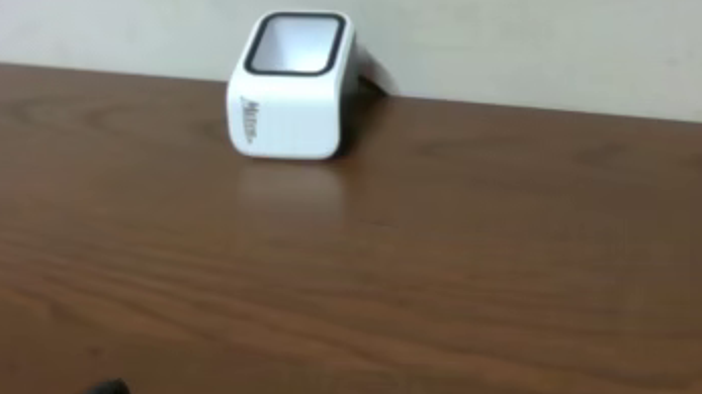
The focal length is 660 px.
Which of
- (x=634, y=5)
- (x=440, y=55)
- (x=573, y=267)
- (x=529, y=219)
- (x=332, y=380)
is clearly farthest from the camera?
(x=440, y=55)

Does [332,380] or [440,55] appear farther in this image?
[440,55]

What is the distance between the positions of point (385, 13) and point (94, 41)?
30.6cm

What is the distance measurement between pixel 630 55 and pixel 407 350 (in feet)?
1.133

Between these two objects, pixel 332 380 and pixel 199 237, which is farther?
pixel 199 237

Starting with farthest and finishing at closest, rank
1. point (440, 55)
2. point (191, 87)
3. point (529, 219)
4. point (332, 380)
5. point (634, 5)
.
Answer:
point (191, 87) > point (440, 55) > point (634, 5) > point (529, 219) > point (332, 380)

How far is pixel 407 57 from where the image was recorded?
596mm

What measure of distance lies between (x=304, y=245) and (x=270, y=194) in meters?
0.071

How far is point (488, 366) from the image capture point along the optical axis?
31.8 centimetres

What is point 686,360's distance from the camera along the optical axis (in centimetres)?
30.4

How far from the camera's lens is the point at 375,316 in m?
0.357

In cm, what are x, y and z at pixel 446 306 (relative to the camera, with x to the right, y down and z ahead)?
(5.3, 6.0, 36.0)

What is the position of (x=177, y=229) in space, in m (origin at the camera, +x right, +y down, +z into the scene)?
(-0.110, 0.021, 0.447)

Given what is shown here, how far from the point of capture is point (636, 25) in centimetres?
51.3

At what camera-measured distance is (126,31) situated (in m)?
0.680

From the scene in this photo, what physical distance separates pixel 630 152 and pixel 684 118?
9.2 centimetres

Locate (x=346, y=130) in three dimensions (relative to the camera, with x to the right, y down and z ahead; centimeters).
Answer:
(-0.1, -5.6, 55.5)

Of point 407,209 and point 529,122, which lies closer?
point 407,209

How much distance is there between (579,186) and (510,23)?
0.568 ft

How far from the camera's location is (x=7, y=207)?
0.490 meters

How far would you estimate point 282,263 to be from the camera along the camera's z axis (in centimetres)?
40.7

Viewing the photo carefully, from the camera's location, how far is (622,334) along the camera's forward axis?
325mm

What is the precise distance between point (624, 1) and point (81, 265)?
0.438m
